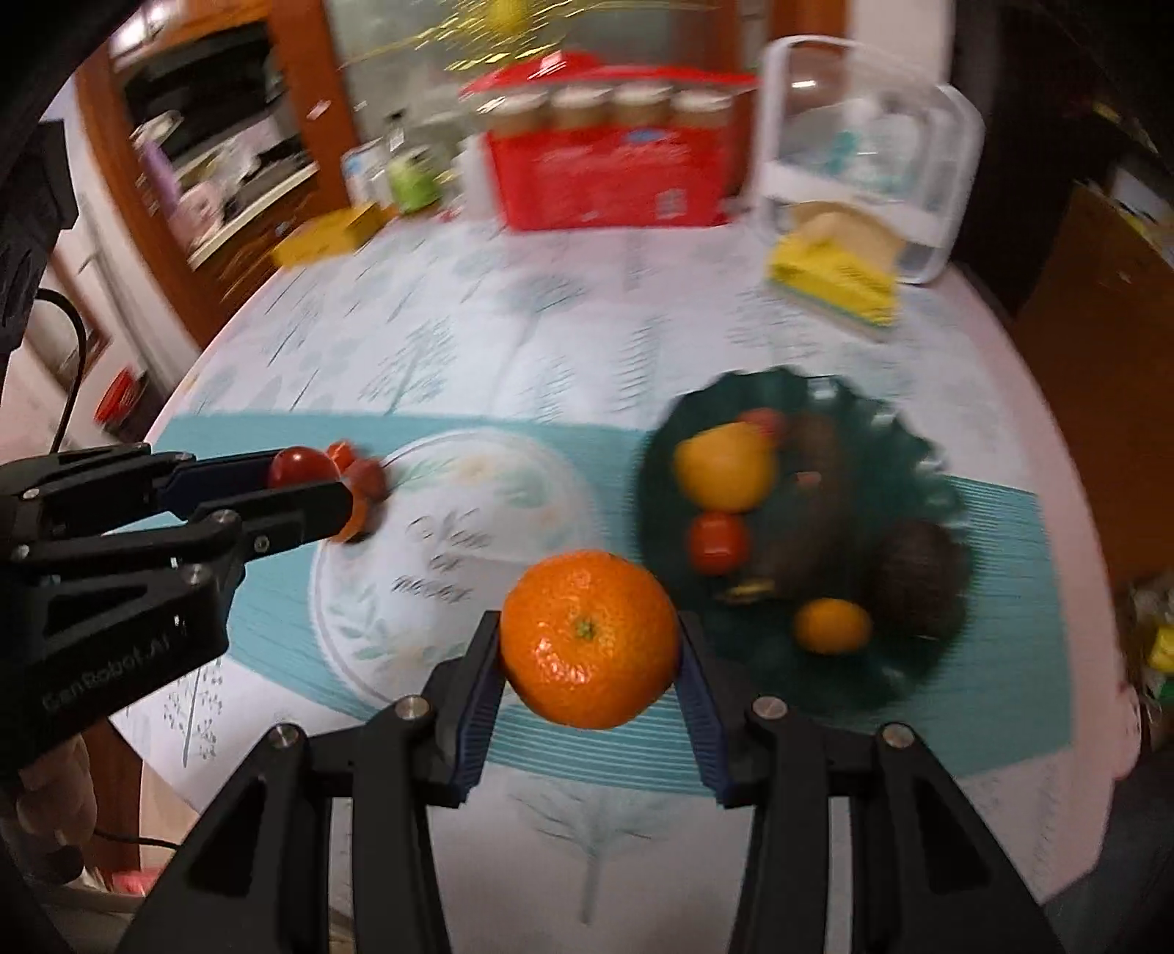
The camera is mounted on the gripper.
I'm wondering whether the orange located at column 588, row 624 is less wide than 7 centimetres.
yes
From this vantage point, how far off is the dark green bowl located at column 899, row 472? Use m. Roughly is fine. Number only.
0.26
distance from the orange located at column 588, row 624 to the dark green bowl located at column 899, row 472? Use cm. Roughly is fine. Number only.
28
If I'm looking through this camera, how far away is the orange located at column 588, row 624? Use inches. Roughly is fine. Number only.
4
